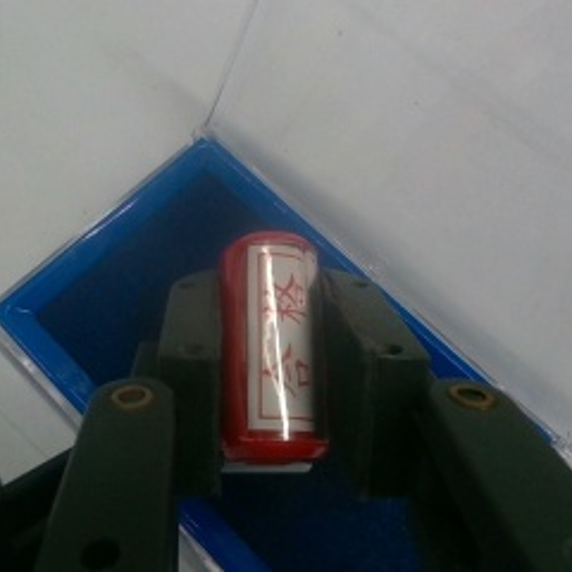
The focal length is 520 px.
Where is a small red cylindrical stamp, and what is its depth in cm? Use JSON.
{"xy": [270, 394], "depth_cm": 8.8}
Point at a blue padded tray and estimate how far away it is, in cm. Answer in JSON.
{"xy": [75, 318], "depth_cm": 13.9}
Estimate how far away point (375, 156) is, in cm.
17.9
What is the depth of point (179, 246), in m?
0.148
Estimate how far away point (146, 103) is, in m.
0.181
